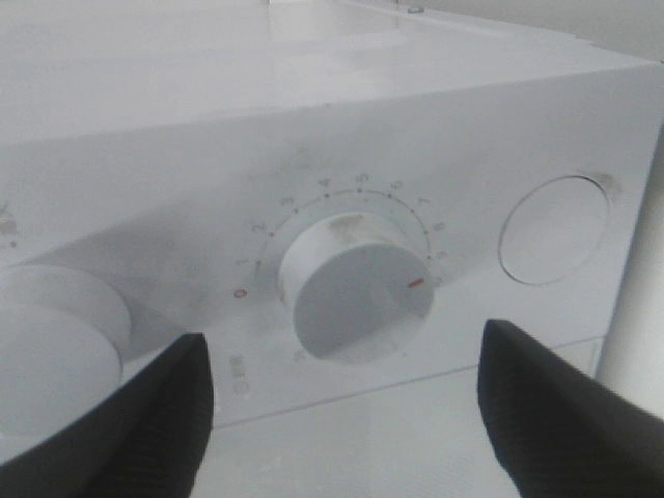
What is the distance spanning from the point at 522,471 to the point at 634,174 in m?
0.09

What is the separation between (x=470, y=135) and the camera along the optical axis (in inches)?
5.09

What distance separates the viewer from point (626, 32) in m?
0.17

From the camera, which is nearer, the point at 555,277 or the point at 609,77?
the point at 609,77

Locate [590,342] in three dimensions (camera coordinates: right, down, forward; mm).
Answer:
(87, 38, 176)

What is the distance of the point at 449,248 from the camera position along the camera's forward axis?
5.65 inches

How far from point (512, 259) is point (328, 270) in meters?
0.06

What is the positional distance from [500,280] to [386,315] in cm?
4.4

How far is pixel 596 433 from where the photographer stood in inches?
3.08

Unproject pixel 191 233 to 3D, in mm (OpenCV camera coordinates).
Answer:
(-34, 1, 124)

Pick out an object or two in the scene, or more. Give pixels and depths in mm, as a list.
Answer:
- small red marker [416,283]: 127 mm
- round flush button [554,231]: 149 mm

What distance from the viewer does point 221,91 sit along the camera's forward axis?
12.6 centimetres

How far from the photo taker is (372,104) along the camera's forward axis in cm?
12.0

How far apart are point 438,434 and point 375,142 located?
0.369ft

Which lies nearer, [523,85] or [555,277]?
[523,85]

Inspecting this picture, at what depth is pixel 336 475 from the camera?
182 mm

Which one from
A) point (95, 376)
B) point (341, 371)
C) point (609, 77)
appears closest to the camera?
point (95, 376)

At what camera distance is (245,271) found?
132 millimetres
